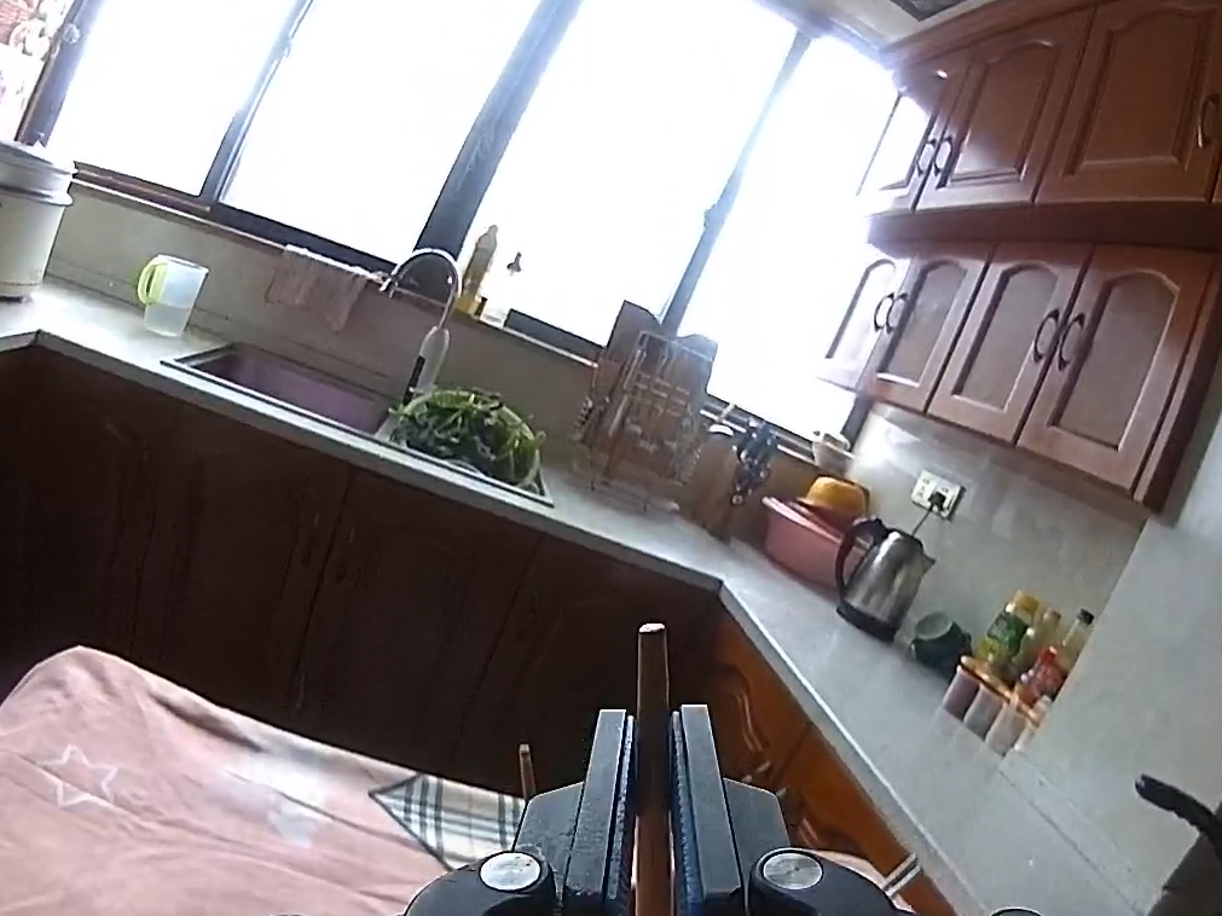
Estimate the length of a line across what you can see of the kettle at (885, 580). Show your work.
Real size ~ 19.6 cm
Opposite edges: (836, 553), (913, 596)
Apparent size = sqrt((913 - 836)**2 + (596 - 553)**2) = 88 px
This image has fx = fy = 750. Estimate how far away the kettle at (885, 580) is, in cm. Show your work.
Distance = focal length * real size / apparent size = 750 * 19.6 / 88 = 167.0 cm
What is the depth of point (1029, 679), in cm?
118.4
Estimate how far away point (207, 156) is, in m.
1.584
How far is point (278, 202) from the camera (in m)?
1.692
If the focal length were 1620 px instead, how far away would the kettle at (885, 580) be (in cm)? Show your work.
Distance = focal length * real size / apparent size = 1620 * 19.6 / 88 = 360.8 cm
